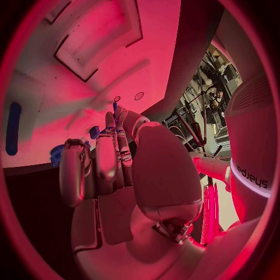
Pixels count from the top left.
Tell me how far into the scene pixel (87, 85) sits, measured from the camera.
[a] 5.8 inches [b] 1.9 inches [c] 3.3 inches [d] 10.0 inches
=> [c]
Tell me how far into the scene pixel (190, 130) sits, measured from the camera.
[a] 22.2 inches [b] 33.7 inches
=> [a]
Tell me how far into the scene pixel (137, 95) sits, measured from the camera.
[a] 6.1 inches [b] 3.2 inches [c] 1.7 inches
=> [a]
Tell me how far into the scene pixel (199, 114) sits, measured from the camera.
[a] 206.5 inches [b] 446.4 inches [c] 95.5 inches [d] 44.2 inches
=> [c]
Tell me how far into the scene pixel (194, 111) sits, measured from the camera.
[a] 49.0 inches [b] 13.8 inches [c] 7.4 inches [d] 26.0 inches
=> [a]
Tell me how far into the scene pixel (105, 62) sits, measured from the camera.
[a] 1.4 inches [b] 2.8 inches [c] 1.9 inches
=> [b]
